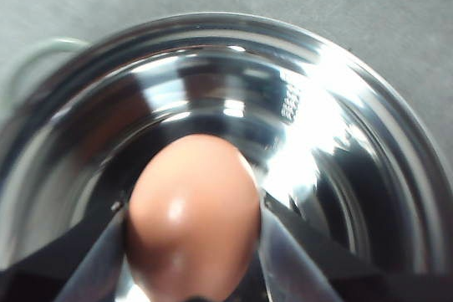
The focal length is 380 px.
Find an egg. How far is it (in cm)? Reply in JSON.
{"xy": [194, 215], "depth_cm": 10.4}
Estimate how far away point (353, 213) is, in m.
0.21
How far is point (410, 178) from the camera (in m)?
0.17
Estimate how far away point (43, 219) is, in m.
0.22
